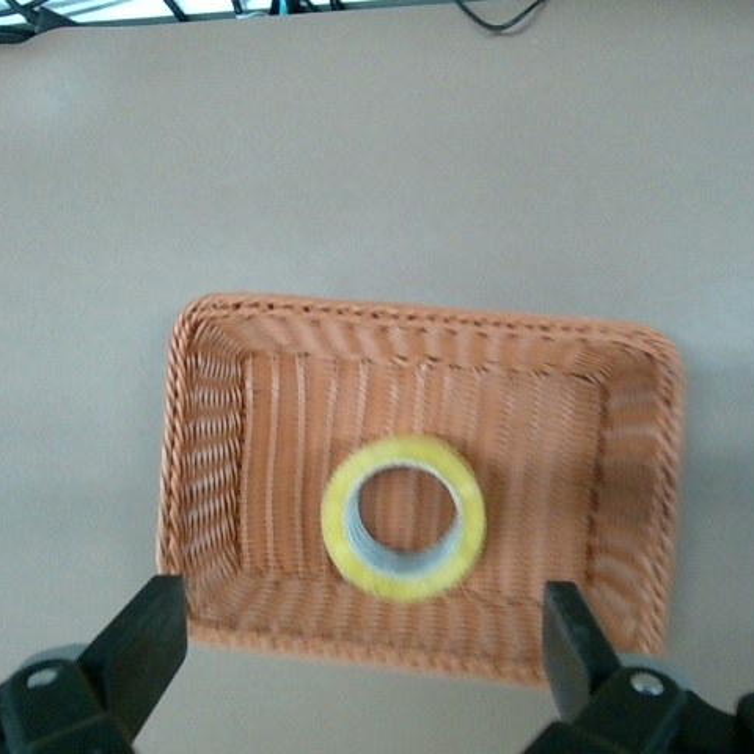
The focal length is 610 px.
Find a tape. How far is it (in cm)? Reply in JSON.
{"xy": [404, 577], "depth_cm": 42.1}
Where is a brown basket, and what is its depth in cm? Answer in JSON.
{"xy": [561, 409], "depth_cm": 45.3}
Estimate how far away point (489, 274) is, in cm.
45.8
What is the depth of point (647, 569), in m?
0.399
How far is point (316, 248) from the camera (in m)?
0.468
